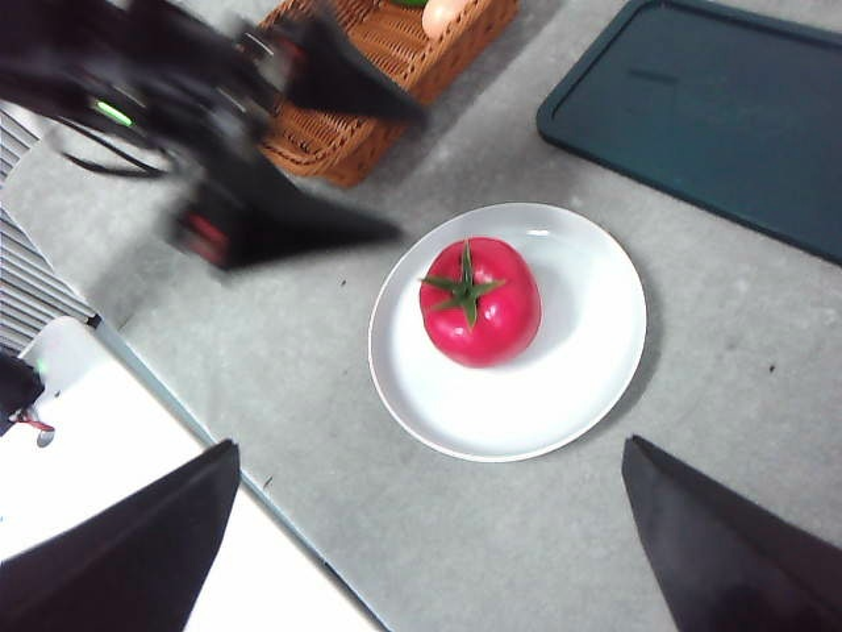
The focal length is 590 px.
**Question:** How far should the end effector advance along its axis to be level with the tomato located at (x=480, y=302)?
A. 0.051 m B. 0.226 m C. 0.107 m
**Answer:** B.

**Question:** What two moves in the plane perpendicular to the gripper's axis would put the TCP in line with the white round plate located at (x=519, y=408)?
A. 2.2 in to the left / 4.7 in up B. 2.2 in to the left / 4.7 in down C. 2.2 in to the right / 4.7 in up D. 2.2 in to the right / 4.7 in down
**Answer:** D.

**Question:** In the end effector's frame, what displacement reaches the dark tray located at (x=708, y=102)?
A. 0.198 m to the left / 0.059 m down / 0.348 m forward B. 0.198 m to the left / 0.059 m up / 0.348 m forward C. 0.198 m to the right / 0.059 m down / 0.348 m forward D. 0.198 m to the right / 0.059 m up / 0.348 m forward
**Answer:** D.

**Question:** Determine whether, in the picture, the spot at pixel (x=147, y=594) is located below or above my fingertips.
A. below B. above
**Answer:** A.

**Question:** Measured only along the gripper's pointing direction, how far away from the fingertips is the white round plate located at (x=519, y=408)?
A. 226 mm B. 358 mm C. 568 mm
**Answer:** A.

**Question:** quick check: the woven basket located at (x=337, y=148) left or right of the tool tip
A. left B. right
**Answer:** A.

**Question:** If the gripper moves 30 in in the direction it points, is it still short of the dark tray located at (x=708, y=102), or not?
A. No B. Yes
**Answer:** A.

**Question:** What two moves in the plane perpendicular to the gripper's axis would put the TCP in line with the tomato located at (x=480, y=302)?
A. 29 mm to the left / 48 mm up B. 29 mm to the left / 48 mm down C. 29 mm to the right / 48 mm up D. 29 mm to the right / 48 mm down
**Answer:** D.

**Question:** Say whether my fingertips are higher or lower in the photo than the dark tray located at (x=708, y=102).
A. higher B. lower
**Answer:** B.

